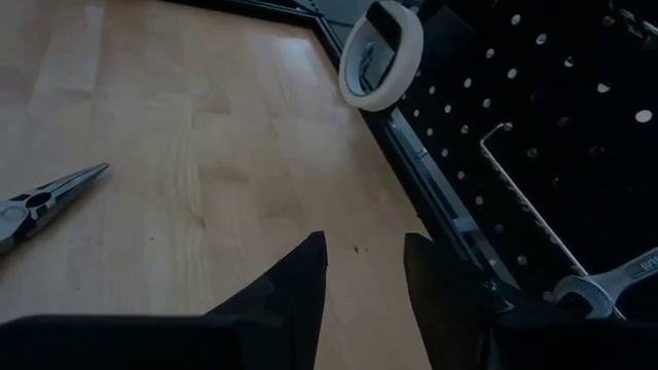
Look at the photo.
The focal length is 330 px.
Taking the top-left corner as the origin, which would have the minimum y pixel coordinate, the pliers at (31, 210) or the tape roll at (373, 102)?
The tape roll
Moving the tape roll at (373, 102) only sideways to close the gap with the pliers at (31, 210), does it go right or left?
Left
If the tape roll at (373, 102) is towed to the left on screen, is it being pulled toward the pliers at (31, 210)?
Yes
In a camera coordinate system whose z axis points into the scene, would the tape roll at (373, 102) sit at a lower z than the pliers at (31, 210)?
No
